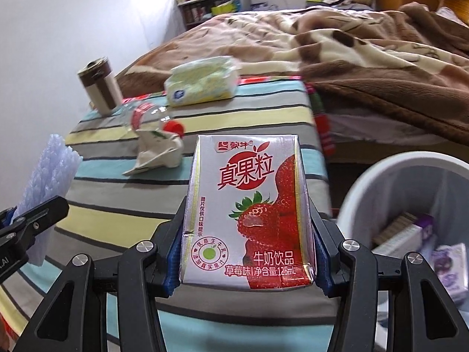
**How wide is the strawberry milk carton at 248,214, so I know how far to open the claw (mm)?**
I'd say 50 mm.

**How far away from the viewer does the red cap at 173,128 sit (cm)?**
Close to 31 cm.

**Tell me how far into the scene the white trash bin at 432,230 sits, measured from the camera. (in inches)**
Depth: 9 in.

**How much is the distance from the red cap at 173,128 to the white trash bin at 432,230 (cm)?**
Approximately 40 cm.

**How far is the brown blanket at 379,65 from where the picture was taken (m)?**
Approximately 0.55 m.

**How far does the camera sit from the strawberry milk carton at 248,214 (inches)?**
Looks like 3 in.

